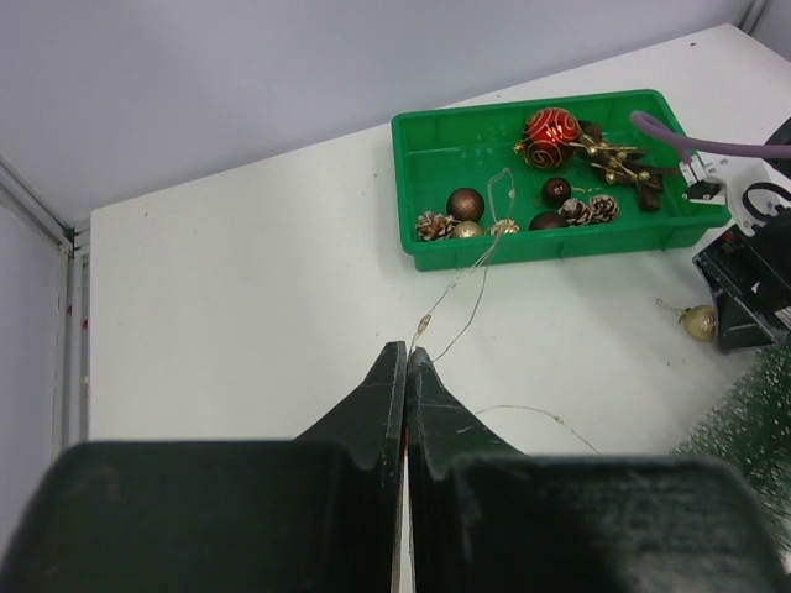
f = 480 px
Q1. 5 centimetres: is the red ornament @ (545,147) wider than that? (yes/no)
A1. yes

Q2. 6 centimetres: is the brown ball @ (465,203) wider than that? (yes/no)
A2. no

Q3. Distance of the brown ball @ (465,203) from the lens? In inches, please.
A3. around 23.4 inches

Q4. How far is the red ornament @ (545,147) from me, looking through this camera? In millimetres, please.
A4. around 627 millimetres

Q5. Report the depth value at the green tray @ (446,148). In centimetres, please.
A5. around 70.5 centimetres

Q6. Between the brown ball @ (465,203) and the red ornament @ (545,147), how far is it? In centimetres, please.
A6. around 13.9 centimetres

